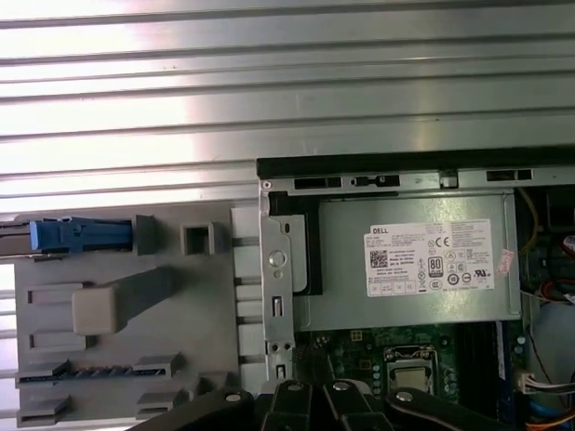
Operator: Distance of the spot at (x=444, y=25) relative to the disk near (x=79, y=234)?
Robot: 39.8 centimeters
Operator: Distance of the spot at (x=511, y=215) relative to the spot at (x=560, y=73)?
Robot: 27.1 centimeters
Operator: Distance of the spot at (x=571, y=153) relative to the spot at (x=320, y=134)?
Robot: 21.9 centimeters
Operator: Distance of the spot at (x=182, y=242) relative to the spot at (x=392, y=299)?
Robot: 19.3 centimeters
